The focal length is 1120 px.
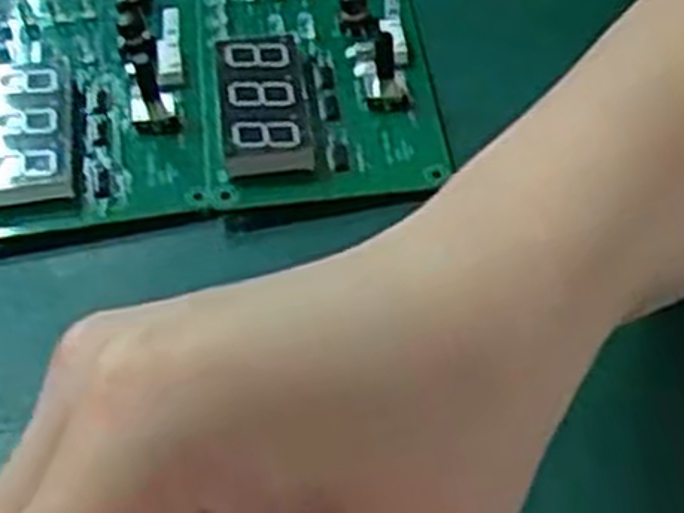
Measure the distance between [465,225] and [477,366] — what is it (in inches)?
1.39

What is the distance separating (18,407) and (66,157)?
0.084 metres

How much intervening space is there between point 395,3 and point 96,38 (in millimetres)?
109

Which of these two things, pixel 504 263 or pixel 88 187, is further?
pixel 88 187

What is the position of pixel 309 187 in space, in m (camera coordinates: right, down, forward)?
(-0.010, -0.021, 0.354)

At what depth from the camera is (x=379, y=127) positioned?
37.4 centimetres

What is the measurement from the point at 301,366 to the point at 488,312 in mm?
36

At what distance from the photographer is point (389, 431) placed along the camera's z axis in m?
0.172

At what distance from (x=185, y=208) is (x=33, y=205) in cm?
4.6

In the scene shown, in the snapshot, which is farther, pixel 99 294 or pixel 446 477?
pixel 99 294

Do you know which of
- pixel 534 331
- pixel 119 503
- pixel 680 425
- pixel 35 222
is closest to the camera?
pixel 119 503

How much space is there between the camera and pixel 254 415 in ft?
0.539

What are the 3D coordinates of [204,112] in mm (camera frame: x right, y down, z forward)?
(-44, -47, 375)

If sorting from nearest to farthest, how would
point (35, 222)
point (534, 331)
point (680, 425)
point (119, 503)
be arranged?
point (119, 503)
point (534, 331)
point (680, 425)
point (35, 222)

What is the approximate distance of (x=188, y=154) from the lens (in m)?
0.373

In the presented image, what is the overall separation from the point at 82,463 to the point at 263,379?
2.8 centimetres

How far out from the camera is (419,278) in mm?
189

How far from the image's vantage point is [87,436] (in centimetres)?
16.3

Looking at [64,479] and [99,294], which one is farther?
[99,294]

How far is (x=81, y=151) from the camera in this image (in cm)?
37.2

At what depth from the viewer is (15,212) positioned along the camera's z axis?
0.359 m

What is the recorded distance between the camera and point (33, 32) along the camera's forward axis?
1.399ft

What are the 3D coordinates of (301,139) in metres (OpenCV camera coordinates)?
(-0.012, -0.037, 0.360)
